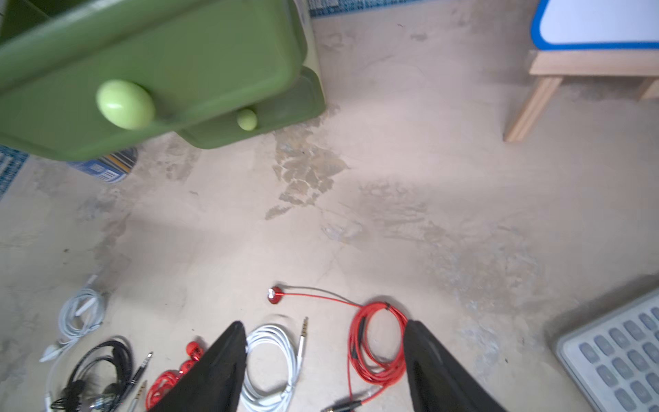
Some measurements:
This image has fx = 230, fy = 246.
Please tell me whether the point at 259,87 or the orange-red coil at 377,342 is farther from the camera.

The orange-red coil at 377,342

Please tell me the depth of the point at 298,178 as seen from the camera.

Around 11.9 in

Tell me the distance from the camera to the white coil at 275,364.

Around 9.1 in

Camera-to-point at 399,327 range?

Around 8.5 in

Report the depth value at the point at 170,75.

Around 5.4 in

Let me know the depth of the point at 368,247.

Around 9.8 in

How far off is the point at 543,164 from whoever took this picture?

Around 9.3 in

